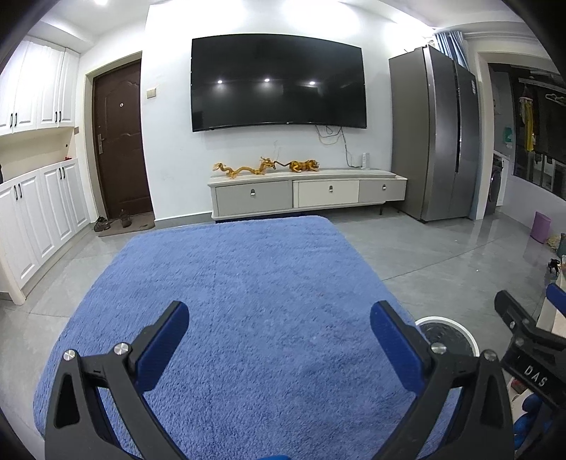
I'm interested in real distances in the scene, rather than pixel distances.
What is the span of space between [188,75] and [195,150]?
27.36 inches

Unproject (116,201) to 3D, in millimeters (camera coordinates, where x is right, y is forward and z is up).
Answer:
(-2014, 2091, 462)

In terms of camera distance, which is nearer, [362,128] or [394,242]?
[394,242]

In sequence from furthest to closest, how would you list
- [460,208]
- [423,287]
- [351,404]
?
1. [460,208]
2. [423,287]
3. [351,404]

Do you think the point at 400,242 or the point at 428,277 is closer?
the point at 428,277

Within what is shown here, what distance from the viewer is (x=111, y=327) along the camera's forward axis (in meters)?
0.249

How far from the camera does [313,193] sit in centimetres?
171.3

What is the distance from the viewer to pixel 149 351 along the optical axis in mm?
65

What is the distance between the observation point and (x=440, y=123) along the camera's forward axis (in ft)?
4.289

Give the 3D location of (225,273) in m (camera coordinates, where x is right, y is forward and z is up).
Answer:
(-0.101, 0.390, -0.064)

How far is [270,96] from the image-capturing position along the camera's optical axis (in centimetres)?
149.7

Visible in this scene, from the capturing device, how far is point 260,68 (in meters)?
1.362

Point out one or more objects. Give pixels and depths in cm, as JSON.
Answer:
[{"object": "tv", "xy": [278, 81], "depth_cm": 144.6}]

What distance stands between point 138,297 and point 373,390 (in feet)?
1.275

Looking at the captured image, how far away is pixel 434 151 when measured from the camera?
142.2cm

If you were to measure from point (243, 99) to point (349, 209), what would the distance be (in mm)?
1437

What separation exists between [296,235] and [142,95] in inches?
74.19

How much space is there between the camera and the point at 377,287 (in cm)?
33.1
